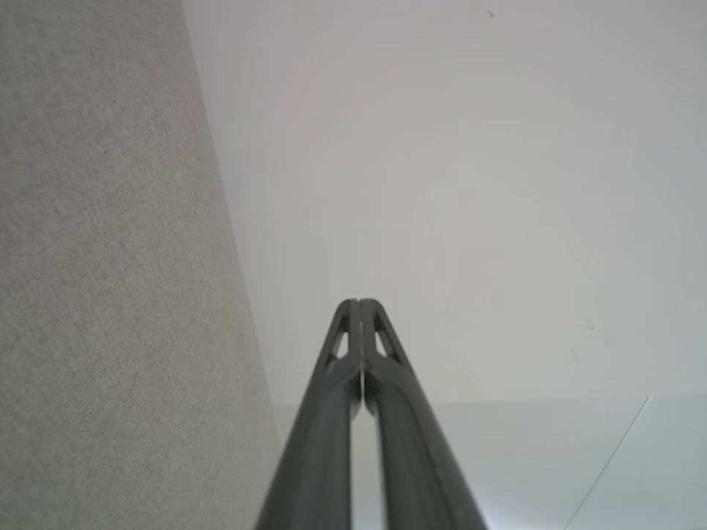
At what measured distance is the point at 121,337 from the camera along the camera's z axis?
0.672ft

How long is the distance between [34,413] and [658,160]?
64.9 centimetres

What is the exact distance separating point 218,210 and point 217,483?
24.9 cm

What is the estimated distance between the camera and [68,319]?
0.556 feet

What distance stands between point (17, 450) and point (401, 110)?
1.502 feet

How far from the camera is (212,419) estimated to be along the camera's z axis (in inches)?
12.54

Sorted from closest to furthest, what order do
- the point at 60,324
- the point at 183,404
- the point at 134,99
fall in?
the point at 60,324, the point at 134,99, the point at 183,404

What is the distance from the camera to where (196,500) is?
0.291 meters

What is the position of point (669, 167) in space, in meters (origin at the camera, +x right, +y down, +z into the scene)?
(0.419, -0.129, 0.459)

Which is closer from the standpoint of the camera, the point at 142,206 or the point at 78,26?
the point at 78,26

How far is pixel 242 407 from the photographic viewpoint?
0.398 meters

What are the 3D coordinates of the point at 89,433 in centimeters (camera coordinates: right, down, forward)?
(-13.3, 8.5, 18.4)

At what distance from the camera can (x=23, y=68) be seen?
0.470 ft

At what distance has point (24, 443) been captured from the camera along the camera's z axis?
0.150 metres

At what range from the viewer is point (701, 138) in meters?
0.439

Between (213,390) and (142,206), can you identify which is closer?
(142,206)

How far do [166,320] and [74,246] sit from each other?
0.089 m

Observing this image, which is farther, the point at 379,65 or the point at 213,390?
the point at 379,65

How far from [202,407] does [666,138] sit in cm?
61.1

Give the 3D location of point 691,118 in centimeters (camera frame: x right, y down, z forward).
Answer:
(42.7, -18.4, 42.9)

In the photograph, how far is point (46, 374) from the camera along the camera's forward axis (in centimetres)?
16.0

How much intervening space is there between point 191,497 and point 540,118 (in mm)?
544

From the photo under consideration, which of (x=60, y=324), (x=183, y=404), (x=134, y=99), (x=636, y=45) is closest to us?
(x=60, y=324)
